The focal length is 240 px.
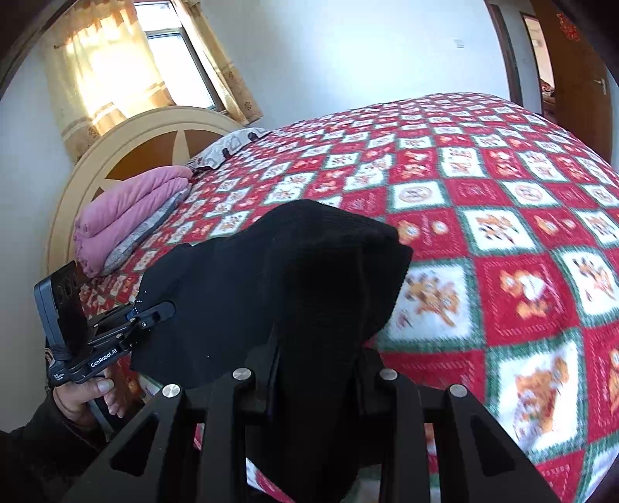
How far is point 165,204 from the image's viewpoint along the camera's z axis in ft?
2.596

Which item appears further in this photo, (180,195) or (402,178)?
(180,195)

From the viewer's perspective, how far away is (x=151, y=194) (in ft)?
2.405

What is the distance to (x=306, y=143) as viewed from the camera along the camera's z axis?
797 mm

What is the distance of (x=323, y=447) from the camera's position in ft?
0.235

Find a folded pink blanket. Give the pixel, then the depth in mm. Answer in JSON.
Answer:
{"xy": [128, 220], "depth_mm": 646}

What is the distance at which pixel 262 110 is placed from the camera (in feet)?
6.956

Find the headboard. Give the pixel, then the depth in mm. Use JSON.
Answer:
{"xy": [128, 154], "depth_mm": 883}

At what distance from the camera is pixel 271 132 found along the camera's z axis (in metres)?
1.383

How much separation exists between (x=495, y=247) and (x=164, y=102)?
1.730 meters

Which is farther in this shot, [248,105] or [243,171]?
[248,105]

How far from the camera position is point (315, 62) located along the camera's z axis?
162.9 centimetres

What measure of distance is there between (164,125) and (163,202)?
735 mm

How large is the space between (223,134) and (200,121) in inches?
9.21

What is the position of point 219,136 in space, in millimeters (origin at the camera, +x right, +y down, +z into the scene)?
(-685, -960, 1467)

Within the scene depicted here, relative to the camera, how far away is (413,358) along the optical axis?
0.167 metres

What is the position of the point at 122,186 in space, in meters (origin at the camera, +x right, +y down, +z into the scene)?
(-0.710, -0.298, 0.642)

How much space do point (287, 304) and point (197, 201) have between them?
802 millimetres

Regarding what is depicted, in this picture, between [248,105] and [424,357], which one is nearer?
[424,357]
